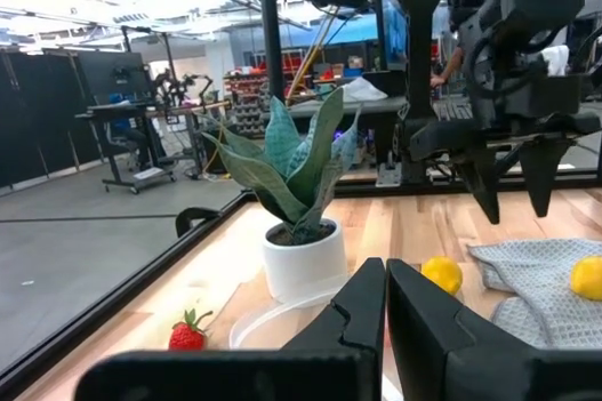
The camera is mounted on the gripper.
> Suppose the lemon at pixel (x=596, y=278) is pushed on its left side, camera view. Does it slide toward the potted plant? Format: JSON
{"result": "no"}
> To line the potted plant up horizontally with the lemon in the image, which way should it not slide, left or right? Format: JSON
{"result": "left"}
> Were the photo printed and hung upside down on a wall, which of the lemon or the potted plant would be seen nearer the ceiling? Format: JSON
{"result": "the lemon"}
